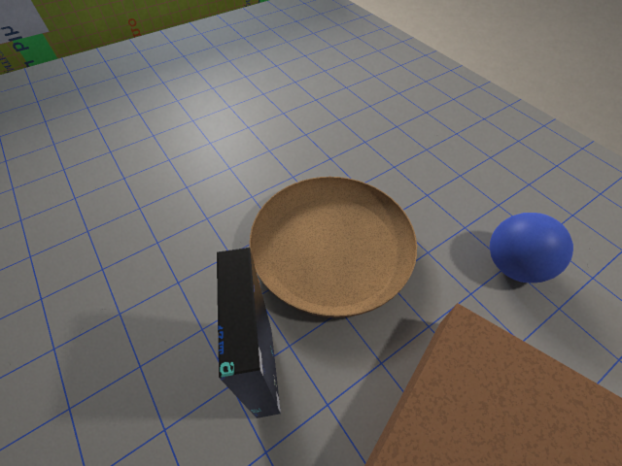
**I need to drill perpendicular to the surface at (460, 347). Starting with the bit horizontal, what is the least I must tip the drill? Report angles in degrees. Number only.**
90

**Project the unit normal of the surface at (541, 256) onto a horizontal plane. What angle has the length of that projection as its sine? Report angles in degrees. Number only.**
49

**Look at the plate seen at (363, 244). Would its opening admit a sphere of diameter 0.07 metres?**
Yes

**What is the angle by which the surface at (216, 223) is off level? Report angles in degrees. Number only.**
0

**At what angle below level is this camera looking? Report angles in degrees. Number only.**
55

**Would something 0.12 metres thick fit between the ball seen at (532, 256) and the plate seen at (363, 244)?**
No

